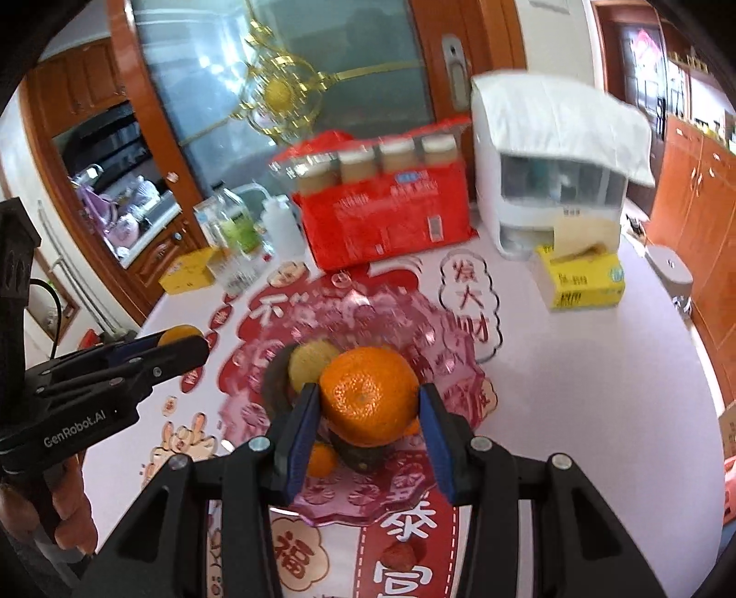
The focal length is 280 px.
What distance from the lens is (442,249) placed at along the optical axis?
0.476 meters

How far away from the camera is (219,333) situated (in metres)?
0.460

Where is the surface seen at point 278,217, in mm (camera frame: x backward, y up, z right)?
(-507, 195, -179)

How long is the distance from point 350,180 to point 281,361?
281 mm

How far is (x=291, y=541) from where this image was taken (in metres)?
0.218

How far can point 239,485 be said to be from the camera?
0.189 feet

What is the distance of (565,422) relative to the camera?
0.784 ft

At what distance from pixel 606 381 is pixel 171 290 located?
0.895 meters

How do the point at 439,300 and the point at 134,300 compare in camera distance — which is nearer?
the point at 439,300

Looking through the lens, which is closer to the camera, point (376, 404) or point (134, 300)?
point (376, 404)

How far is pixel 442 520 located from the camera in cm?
21.2

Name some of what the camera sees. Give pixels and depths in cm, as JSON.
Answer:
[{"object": "pale yellow fruit", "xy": [311, 361], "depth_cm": 28.3}, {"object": "desk", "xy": [598, 368], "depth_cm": 26.3}, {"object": "deeper orange mandarin", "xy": [368, 396], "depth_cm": 10.6}]

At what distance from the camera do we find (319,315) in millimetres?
359

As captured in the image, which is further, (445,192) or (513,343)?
(445,192)

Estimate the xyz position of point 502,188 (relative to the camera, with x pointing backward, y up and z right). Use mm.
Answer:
(-331, 178, 186)

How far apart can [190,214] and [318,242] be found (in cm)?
46.9

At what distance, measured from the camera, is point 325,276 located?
494mm

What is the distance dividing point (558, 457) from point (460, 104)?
1.845 feet
